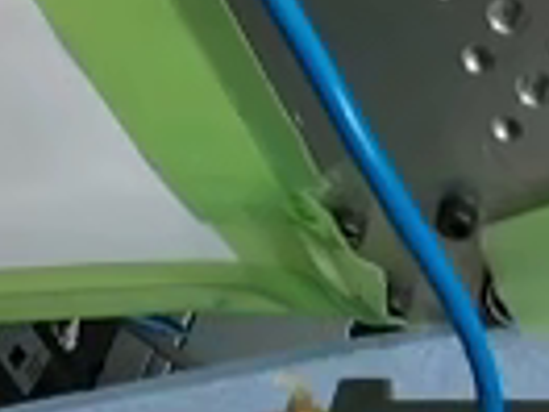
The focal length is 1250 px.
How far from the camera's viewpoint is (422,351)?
33.7 centimetres

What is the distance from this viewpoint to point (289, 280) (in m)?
0.347

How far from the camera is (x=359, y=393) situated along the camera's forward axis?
12.4 centimetres

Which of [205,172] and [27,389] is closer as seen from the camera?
[205,172]

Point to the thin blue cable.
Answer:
(309,64)

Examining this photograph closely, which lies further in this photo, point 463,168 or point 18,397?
point 18,397

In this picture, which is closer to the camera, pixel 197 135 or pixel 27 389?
pixel 197 135

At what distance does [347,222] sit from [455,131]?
0.043 m

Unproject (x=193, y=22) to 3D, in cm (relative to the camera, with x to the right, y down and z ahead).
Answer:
(-1.7, -3.9, 28.1)

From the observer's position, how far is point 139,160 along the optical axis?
0.323 meters

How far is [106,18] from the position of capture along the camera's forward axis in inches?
11.31

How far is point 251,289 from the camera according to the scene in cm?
36.0

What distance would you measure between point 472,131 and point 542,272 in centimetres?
4.1

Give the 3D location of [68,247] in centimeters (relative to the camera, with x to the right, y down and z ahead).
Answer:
(-5.6, 1.2, 36.7)

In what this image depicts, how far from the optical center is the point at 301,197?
310 millimetres

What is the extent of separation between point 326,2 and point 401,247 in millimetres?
75

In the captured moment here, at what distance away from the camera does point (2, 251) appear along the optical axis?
0.378m
